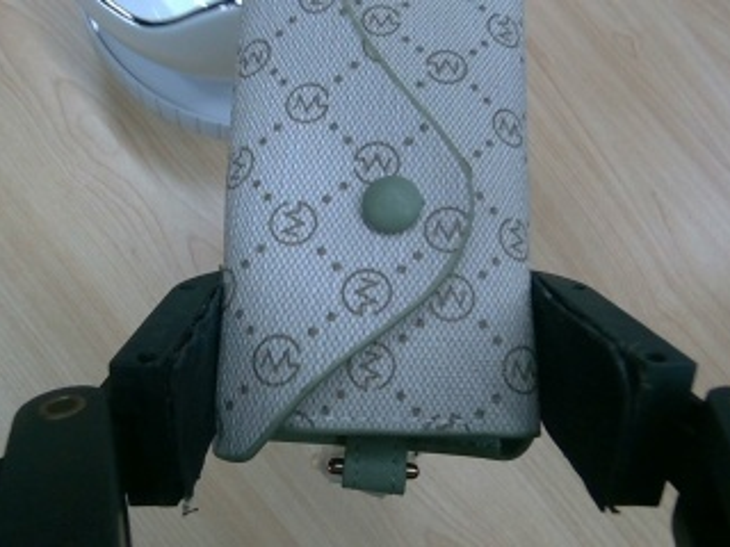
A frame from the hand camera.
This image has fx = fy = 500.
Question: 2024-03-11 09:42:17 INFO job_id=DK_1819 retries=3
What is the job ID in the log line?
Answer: DK_1819

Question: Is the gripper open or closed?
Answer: Partly open, around the patterned item

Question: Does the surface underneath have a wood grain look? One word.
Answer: Yes

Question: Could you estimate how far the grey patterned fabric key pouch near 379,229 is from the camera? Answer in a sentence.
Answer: From where the picture was taken, the grey patterned fabric key pouch near 379,229 is about 3.3 inches away.

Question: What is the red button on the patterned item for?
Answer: The button on the patterned item is green, not red, and it looks like a snap that fastens the flap.

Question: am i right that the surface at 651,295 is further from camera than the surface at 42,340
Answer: yes

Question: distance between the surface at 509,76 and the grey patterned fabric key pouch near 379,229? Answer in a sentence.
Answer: The direct distance between the surface at 509,76 and the grey patterned fabric key pouch near 379,229 works out to 1.6 inches.

